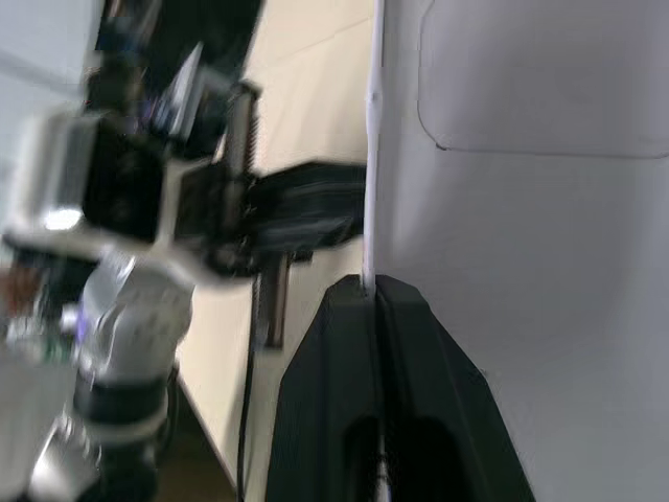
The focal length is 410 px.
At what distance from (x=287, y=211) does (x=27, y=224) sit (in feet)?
0.27

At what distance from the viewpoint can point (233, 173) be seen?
0.520 ft

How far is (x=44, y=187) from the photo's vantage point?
0.12 m

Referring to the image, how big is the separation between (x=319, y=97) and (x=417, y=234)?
306 mm

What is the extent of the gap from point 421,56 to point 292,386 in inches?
4.55

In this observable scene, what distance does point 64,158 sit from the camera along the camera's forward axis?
0.12 metres

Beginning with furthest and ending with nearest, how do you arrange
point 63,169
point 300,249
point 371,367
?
point 300,249 > point 63,169 > point 371,367

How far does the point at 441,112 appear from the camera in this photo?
0.13 m

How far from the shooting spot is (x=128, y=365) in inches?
9.35

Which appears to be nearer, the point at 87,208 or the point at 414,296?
the point at 414,296

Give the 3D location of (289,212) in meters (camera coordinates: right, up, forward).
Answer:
(-0.015, 0.014, 0.152)

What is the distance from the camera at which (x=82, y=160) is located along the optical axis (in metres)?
0.12

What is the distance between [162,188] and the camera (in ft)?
0.49

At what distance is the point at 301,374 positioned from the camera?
2.56 inches

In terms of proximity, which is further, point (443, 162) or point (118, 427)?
point (118, 427)

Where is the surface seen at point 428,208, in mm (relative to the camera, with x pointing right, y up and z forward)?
(28, 12, 118)

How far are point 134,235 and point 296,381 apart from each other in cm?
10.2

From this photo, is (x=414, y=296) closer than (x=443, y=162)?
Yes

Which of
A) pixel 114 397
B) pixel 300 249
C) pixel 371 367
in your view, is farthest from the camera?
pixel 114 397

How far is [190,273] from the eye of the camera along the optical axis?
0.17 m

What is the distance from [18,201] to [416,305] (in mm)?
118

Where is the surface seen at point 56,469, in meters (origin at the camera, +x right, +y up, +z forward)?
(-0.169, -0.135, 0.252)

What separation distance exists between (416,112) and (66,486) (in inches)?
11.48
